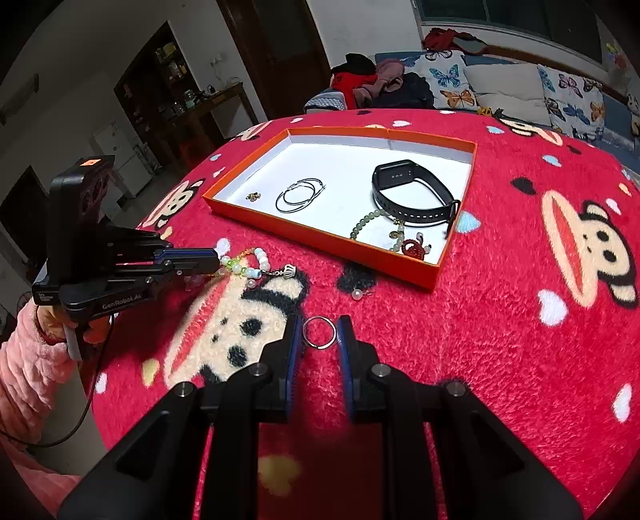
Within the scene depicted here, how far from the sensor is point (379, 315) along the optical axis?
0.165 meters

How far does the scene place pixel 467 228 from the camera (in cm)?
19.1

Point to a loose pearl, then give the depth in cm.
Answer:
[356, 295], 17.7 cm

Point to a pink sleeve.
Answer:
(28, 360)

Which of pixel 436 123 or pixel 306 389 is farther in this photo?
pixel 436 123

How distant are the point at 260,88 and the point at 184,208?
2347mm

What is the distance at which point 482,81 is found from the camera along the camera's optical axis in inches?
38.86

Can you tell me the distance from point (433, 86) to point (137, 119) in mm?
4554

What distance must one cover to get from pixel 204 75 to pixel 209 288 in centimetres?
304.3

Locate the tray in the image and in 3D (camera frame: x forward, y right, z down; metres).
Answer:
[320, 236], at (0.192, 0.000, -0.019)

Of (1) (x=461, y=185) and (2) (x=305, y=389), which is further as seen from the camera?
(1) (x=461, y=185)

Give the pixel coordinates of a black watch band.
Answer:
(408, 196)

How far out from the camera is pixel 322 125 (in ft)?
1.425

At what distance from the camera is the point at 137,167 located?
317.8 cm

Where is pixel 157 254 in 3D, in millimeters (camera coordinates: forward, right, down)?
(185, -147, -6)

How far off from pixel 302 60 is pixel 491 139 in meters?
2.281

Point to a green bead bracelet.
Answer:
[363, 222]

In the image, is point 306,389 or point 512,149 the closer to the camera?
point 306,389

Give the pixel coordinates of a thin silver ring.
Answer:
[319,343]

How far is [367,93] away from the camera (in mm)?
1184

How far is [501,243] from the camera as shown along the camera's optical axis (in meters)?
0.170

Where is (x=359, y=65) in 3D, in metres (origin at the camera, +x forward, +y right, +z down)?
(1.141, 0.234, -1.200)

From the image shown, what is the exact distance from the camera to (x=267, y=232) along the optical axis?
255 millimetres
